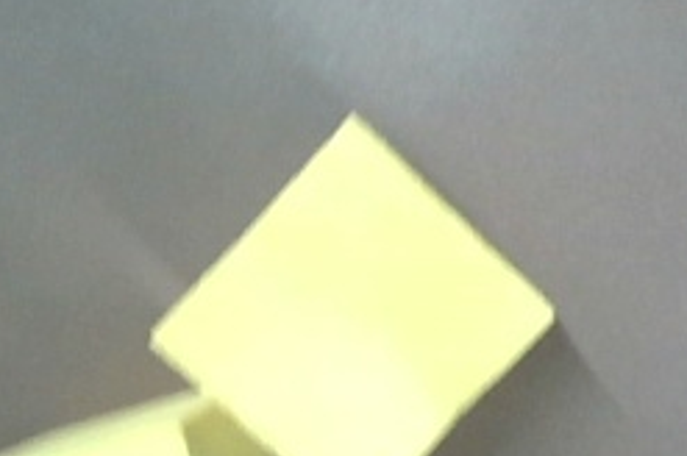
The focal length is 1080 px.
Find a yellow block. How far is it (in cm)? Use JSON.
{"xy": [362, 315], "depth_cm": 22.6}
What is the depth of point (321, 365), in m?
0.227
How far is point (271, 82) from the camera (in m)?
0.279
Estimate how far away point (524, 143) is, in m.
0.281
